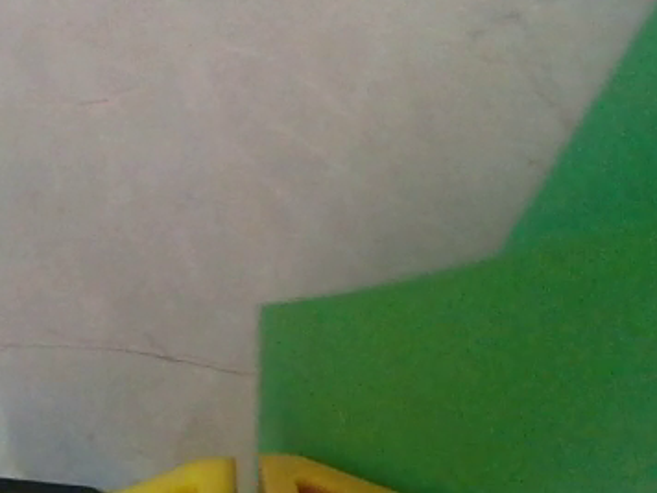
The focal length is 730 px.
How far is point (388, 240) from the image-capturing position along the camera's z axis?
0.115 m

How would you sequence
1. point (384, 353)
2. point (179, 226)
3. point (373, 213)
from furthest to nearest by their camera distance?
point (179, 226) > point (373, 213) > point (384, 353)

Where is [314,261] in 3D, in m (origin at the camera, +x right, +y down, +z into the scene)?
(-0.003, 0.002, 0.122)

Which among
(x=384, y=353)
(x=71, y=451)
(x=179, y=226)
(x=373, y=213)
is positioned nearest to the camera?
(x=384, y=353)

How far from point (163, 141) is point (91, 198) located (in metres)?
0.025

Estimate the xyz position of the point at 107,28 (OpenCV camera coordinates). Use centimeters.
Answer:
(-4.1, -4.1, 13.1)

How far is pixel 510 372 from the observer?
2.80 inches

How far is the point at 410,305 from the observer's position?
7.8 cm

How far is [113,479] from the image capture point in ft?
0.549

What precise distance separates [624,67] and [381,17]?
3.3cm

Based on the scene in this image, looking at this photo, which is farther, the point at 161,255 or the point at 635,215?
the point at 161,255

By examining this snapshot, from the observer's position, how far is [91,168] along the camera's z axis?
0.469 ft

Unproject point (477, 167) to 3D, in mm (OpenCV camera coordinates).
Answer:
(20, -11, 104)

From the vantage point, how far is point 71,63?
5.42 inches

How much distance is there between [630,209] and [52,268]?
118mm

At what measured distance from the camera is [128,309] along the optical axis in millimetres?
149

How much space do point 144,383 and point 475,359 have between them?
0.097 metres

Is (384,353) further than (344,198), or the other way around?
(344,198)

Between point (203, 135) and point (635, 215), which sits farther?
point (203, 135)

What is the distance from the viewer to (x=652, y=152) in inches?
3.58

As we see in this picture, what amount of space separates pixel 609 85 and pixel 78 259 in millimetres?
109

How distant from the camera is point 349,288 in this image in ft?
0.395
